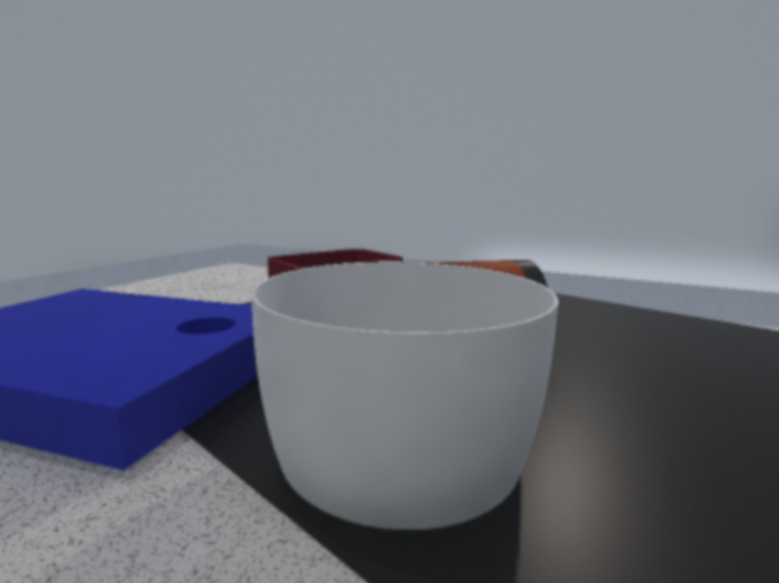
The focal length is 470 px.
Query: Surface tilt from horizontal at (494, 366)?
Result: 89°
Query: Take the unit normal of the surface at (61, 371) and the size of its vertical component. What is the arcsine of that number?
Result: 90°
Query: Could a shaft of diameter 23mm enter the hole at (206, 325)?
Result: yes
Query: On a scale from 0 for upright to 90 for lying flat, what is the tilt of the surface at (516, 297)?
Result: 1°
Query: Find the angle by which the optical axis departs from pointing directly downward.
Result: 77°
